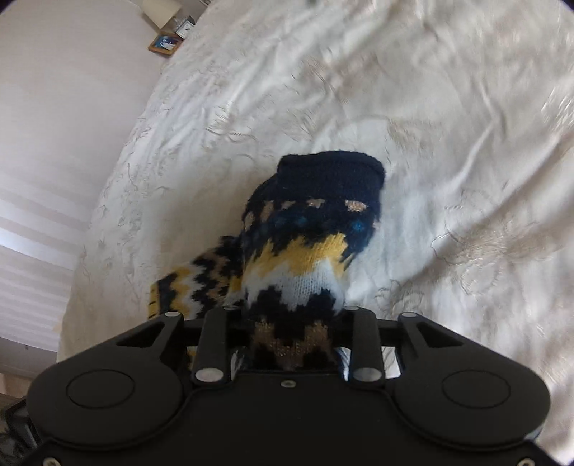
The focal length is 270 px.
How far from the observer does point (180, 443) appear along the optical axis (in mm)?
35

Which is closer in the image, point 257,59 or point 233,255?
point 233,255

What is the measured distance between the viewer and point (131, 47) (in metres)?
1.09

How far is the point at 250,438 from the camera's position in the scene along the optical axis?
3.9 centimetres

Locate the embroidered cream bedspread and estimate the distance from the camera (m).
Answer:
(431,108), 0.153 m

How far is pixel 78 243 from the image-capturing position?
39.50 inches

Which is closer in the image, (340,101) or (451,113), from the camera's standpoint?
(451,113)

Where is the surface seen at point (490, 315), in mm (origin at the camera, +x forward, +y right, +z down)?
(100, 98, 38)

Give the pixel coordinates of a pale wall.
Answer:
(54, 108)

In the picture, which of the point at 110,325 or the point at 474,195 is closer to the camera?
the point at 474,195

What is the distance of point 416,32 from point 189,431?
294 millimetres

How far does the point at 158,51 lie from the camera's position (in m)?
1.19

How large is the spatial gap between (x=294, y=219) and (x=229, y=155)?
19.8 cm

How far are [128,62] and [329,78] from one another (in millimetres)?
1595

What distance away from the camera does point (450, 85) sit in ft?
0.47

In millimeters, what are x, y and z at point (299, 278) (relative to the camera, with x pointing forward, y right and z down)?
(101, 3, 16)

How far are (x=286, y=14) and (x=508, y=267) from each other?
0.48 metres

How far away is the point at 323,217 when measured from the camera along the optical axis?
0.12 metres

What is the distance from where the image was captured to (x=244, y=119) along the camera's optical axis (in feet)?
0.96
